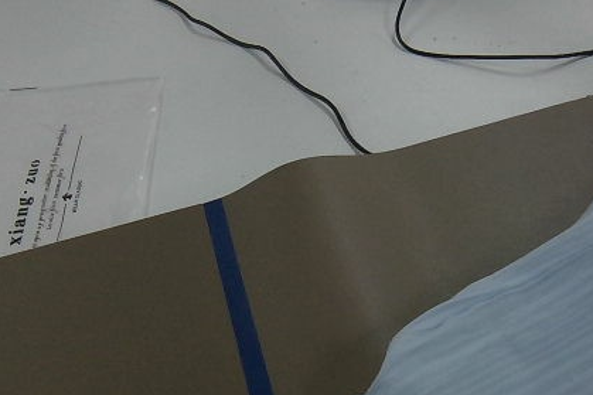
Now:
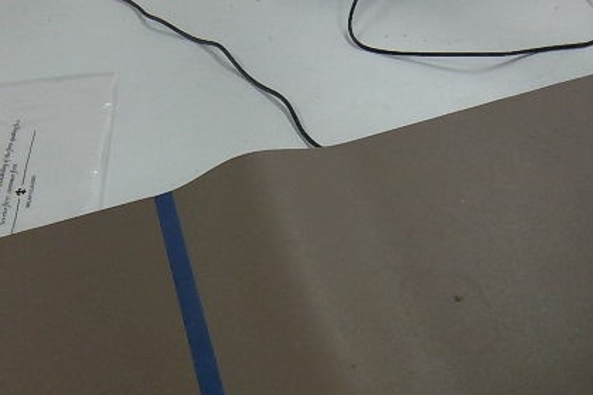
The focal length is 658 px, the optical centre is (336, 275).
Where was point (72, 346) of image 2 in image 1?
[121, 356]
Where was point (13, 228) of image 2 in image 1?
[60, 234]
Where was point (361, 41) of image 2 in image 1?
[409, 44]
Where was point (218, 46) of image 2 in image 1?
[263, 50]
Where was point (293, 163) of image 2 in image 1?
[345, 171]
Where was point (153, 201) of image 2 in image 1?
[202, 208]
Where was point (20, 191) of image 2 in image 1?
[66, 197]
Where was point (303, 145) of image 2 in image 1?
[351, 151]
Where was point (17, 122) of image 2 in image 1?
[64, 127]
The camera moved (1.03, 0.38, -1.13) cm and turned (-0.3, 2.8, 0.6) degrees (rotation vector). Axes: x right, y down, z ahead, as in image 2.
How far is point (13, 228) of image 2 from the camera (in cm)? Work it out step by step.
In image 1: (60, 234)
Lens distortion: small
Corrected for the turn = (60, 234) rotated by (0.3, -2.8, -0.6) degrees = (21, 233)
Shift in x = 21 - 13 = 8 px, too small to triangulate
Depth by eye: about 47.6 cm
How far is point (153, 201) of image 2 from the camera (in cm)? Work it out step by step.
In image 1: (202, 208)
Lens distortion: small
Corrected for the turn = (202, 208) rotated by (0.3, -2.8, -0.6) degrees = (167, 205)
Shift in x = 167 - 153 = 14 px
Pixels from centre = 167 - 336 = -169 px
Depth = (focal length * move right - pixels from centre * move ahead) / shift = (658 * 1.03 - (-169) * (-1.13)) / 14 = (677.74 - 190.97) / 14 = 486.77 / 14 = 34.8 cm
